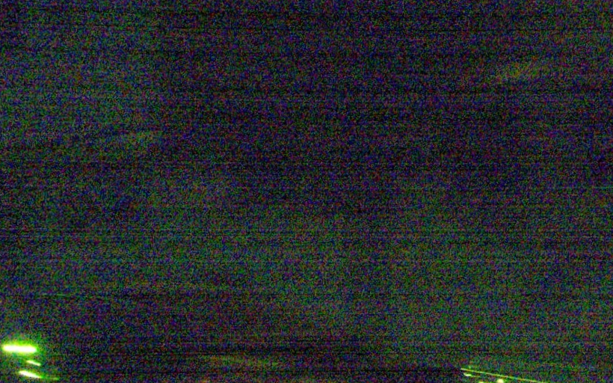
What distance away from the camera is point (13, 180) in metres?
15.2

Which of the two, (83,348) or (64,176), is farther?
(64,176)

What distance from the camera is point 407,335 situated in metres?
9.68

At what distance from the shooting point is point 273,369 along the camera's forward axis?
396cm

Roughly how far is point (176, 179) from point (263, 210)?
2.03m

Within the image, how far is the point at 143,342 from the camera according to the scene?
4.16 metres

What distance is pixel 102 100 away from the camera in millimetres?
12497

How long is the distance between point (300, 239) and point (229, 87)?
11.9ft

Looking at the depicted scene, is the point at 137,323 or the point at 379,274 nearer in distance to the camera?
the point at 137,323

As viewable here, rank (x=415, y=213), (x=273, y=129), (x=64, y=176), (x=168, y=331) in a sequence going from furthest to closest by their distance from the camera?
1. (x=64, y=176)
2. (x=415, y=213)
3. (x=273, y=129)
4. (x=168, y=331)

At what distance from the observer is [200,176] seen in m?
12.4

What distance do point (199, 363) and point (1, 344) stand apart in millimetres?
1738

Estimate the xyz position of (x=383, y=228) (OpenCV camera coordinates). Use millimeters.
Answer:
(1071, 491, 10038)

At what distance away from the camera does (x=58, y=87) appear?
43.5 feet

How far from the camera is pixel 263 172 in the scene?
8.35 meters

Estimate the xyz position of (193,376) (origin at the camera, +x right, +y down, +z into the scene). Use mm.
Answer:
(-573, 924, 3862)

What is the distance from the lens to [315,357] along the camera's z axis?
447 centimetres

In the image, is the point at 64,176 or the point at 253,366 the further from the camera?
the point at 64,176

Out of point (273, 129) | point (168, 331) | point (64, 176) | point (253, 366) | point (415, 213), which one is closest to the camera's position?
point (253, 366)

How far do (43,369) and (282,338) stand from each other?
146 cm

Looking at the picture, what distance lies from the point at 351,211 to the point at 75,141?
248 inches

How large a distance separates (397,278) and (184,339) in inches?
241

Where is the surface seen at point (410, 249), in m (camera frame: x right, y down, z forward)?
(1.41, 0.75, 9.75)
